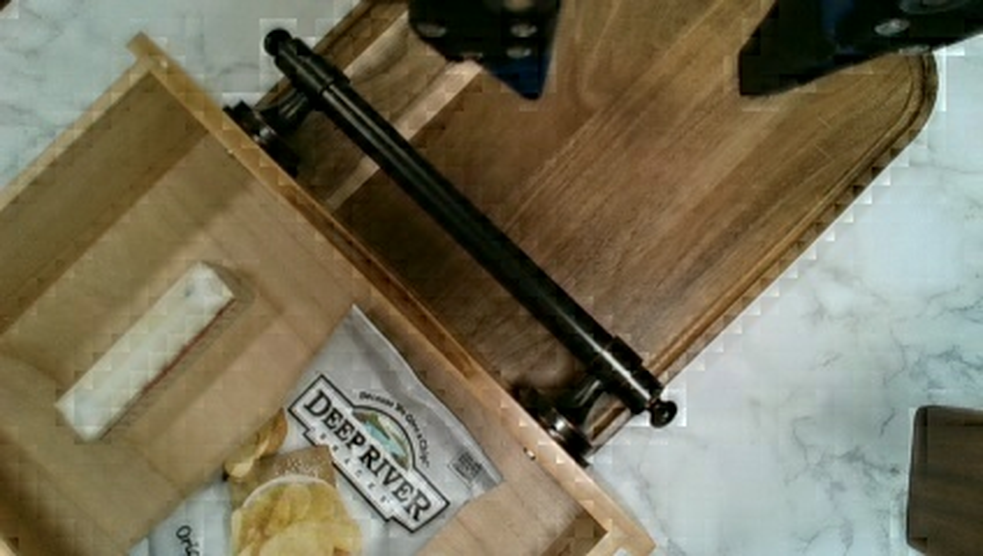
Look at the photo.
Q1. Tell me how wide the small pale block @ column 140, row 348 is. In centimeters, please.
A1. 2.9

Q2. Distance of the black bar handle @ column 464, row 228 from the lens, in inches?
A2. 14.9

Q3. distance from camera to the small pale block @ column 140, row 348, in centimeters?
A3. 40.1

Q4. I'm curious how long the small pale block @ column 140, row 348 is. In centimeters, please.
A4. 11.3

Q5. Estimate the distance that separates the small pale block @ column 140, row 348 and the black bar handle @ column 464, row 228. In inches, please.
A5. 7.7

